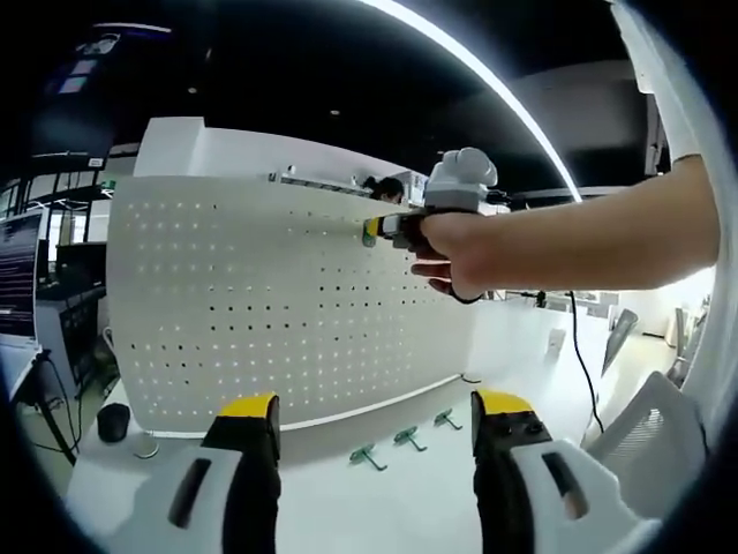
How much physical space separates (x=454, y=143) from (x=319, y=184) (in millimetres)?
1931

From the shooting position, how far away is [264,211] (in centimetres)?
28.5

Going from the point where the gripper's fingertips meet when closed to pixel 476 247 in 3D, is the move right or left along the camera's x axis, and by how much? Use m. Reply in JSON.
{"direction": "right", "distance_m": 0.085}

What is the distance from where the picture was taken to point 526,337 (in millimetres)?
887

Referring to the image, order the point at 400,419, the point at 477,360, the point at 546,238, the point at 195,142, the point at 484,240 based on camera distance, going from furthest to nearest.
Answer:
the point at 195,142
the point at 477,360
the point at 400,419
the point at 484,240
the point at 546,238

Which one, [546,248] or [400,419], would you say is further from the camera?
[400,419]

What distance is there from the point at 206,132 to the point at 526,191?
17.887ft

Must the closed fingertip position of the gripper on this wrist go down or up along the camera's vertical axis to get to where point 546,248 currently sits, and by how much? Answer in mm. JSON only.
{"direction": "up", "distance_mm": 73}

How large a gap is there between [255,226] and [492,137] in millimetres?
3440

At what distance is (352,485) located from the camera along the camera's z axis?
0.739ft

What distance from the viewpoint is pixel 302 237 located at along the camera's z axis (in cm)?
31.8

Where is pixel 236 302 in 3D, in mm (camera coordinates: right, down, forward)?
(-174, 27, 277)

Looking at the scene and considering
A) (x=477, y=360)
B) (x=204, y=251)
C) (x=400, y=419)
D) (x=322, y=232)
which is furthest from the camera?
(x=477, y=360)

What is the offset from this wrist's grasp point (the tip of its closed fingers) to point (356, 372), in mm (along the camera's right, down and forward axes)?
(-24, 101, 266)

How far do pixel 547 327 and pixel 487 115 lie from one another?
2513 millimetres

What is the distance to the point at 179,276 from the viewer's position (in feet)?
0.758

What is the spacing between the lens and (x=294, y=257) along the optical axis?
0.315 metres

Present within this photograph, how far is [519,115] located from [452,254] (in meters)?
2.544

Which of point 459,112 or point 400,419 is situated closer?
point 400,419

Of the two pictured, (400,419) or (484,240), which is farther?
(400,419)

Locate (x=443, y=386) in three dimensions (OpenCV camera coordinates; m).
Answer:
(0.164, 0.241, 0.513)

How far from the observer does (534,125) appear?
1712mm

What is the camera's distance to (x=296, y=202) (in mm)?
307

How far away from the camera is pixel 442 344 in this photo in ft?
1.661

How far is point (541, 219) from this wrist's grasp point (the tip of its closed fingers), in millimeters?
157

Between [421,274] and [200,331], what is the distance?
11.84 inches

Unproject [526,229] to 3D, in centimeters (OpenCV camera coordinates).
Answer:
(11.1, -3.8, 14.8)
